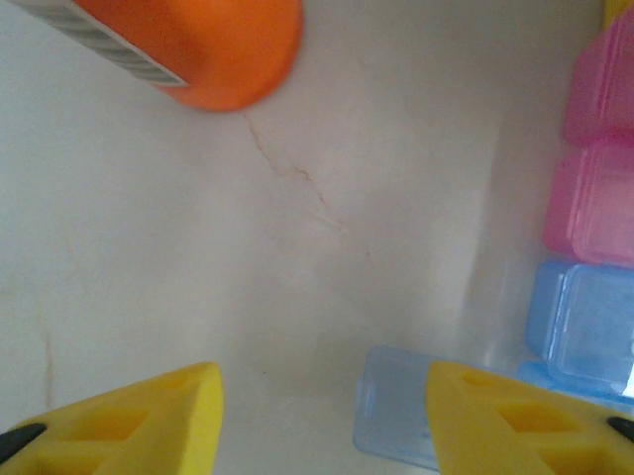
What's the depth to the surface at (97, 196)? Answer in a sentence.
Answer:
In this image, the depth of the surface at (97, 196) is roughly 5.2 inches.
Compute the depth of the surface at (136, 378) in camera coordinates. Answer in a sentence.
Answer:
The camera sees the surface at (136, 378) at a depth of 5.2 inches.
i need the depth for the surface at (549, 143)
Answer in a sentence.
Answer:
The surface at (549, 143) is at a depth of 4.2 inches.
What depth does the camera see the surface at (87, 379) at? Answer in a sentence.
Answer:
As far as I can tell, the surface at (87, 379) is 5.3 inches from the camera.
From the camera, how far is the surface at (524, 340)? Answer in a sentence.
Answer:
In camera coordinates, the surface at (524, 340) has a depth of 4.3 inches.
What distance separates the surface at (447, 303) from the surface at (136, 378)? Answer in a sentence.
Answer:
In the real scene, the surface at (447, 303) and the surface at (136, 378) are separated by 4.1 inches, point to point.
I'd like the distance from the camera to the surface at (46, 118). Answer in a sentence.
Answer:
The distance between the lens and the surface at (46, 118) is 5.3 inches.
